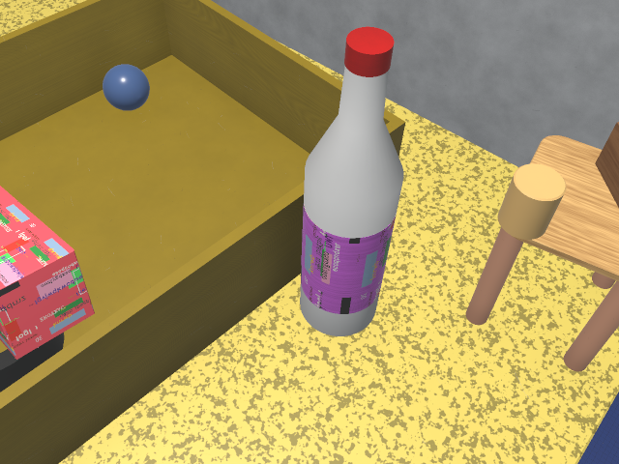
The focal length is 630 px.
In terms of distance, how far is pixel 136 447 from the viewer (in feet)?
1.749

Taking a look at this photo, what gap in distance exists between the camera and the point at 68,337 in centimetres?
59.3

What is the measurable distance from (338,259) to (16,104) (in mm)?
471

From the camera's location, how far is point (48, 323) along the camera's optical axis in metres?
0.502

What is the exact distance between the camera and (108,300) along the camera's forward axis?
2.038 ft

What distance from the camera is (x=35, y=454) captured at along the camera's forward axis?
1.604ft

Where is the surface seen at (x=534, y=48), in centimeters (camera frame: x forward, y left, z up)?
(80.4, -28.3, 23.1)

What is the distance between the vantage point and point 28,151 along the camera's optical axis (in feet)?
2.460

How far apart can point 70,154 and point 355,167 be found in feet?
1.438

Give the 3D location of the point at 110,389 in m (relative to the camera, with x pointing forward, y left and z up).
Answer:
(0.514, 0.162, -0.128)

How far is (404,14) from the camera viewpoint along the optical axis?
90.2 centimetres

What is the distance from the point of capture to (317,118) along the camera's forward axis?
71.1 cm

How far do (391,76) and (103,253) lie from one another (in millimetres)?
545

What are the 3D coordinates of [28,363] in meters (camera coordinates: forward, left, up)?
(0.537, 0.240, -0.113)

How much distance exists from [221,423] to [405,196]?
33.0 centimetres

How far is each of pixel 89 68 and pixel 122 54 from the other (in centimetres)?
4.9

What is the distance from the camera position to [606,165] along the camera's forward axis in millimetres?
542

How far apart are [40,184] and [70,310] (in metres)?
0.261
